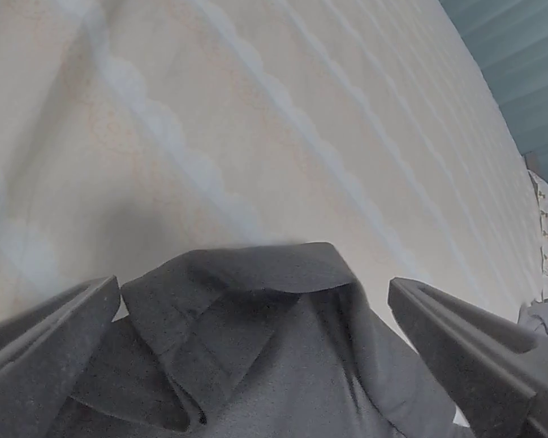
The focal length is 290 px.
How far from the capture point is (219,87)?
0.142 metres

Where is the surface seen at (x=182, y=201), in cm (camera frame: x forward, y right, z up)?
(12.5, -3.9, 0.7)

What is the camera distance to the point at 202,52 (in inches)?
5.41

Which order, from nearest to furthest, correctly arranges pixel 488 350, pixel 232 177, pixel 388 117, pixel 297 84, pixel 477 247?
pixel 488 350
pixel 232 177
pixel 297 84
pixel 388 117
pixel 477 247

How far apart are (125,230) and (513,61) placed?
1.584m

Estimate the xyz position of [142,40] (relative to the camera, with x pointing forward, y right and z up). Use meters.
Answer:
(0.115, -0.064, 0.084)

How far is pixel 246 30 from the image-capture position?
0.523ft

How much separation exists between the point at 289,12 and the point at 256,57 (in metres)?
0.070

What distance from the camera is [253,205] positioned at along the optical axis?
0.147m

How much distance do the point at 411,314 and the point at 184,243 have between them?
8.9cm

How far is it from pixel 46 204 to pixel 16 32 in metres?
0.075

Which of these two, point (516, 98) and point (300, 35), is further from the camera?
point (516, 98)

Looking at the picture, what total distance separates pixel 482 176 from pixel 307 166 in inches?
17.65

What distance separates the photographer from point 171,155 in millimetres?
123

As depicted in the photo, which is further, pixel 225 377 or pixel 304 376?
pixel 304 376

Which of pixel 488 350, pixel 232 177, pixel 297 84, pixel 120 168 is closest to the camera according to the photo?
pixel 488 350

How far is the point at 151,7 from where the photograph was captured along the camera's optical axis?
11.9cm

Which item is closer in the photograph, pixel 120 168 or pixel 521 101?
pixel 120 168

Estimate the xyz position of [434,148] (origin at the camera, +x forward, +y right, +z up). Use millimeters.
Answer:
(317, 190, 75)

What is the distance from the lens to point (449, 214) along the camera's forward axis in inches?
12.26

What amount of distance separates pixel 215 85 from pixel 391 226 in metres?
0.166

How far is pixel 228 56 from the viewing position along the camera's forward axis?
14.8 centimetres

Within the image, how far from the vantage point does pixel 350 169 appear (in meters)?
0.201
